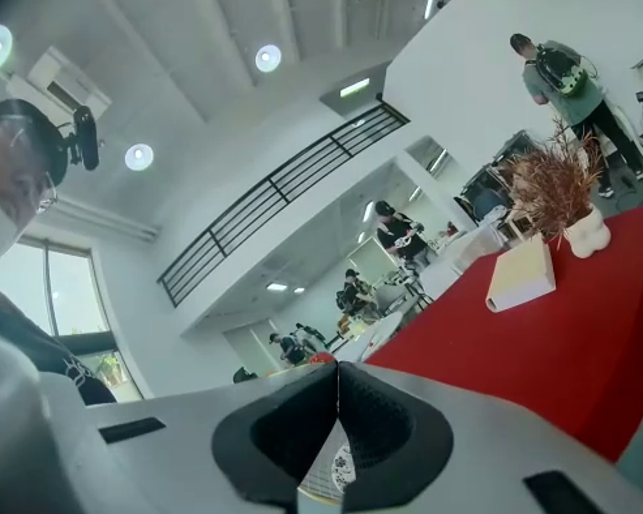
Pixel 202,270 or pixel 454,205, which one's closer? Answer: pixel 454,205
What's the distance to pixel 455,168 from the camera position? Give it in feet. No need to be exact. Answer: approx. 17 feet
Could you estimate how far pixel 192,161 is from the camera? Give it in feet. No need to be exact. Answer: approx. 13 feet
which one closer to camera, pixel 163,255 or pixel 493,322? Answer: pixel 493,322
